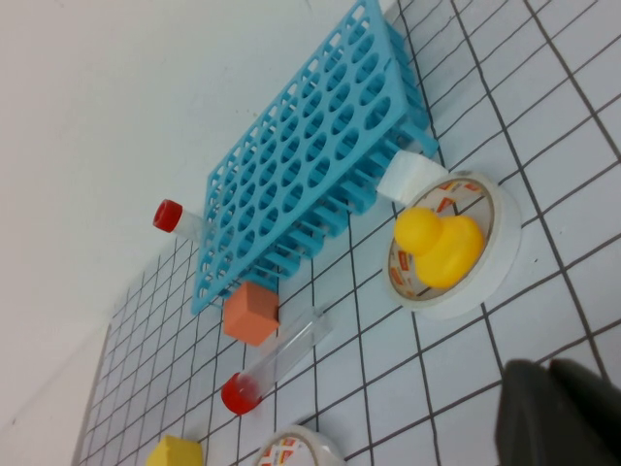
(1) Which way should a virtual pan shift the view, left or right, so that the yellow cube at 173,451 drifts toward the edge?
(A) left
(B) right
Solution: B
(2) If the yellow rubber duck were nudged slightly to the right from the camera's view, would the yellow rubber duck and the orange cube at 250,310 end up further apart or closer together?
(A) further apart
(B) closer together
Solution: A
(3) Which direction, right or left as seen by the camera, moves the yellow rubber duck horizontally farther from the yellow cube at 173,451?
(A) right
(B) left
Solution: A
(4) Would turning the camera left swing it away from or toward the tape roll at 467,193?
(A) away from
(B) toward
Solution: A
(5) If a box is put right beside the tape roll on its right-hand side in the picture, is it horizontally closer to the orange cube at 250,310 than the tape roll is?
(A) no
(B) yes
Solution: A
